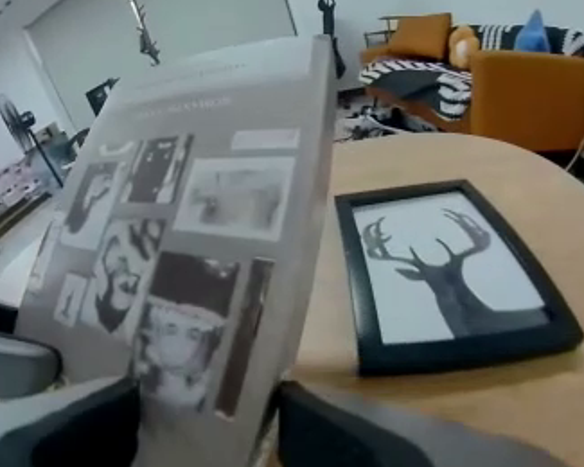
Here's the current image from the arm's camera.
point (47, 81) depth value (centimeters): 269
which nearer point (263, 252) vs point (27, 33): point (263, 252)
point (42, 142) distance from viewpoint (centimeters): 263
nearer of point (114, 20) and point (426, 327): point (426, 327)
distance camera to point (53, 311) (centimeters): 9
